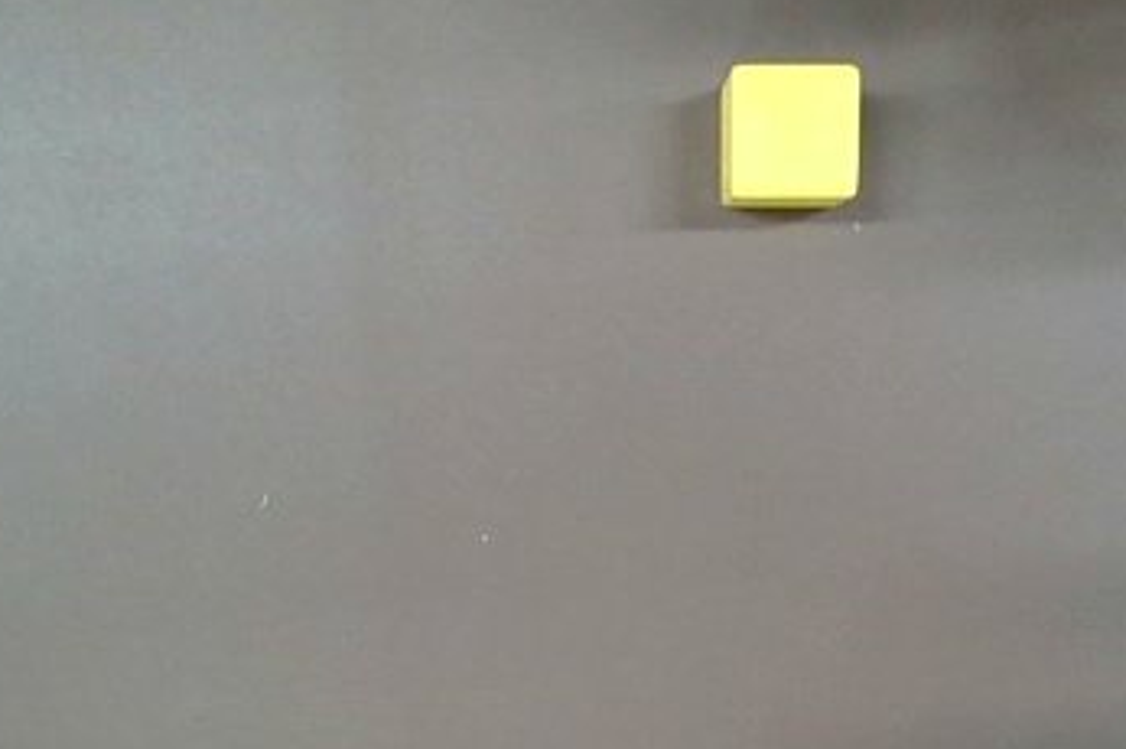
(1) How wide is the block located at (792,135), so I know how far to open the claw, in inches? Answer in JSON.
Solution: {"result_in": 2.2}
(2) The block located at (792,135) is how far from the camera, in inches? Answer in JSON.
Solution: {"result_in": 18.8}
